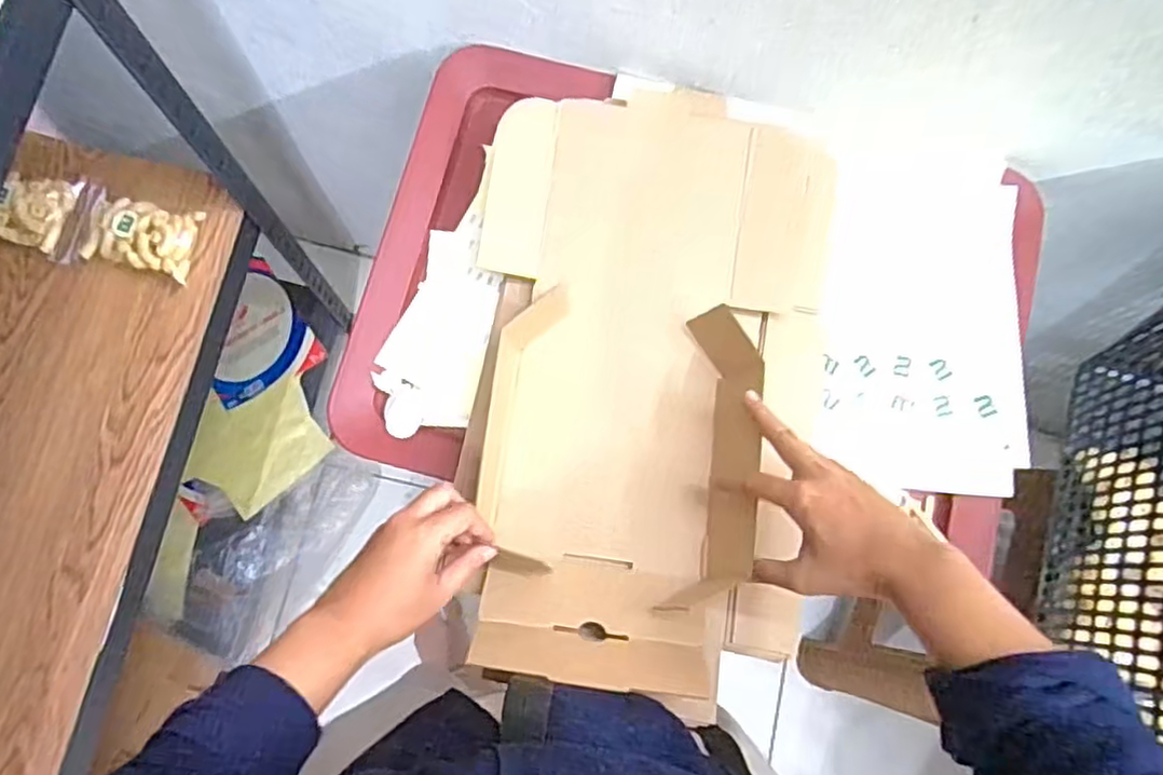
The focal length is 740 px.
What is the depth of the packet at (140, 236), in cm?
77.4
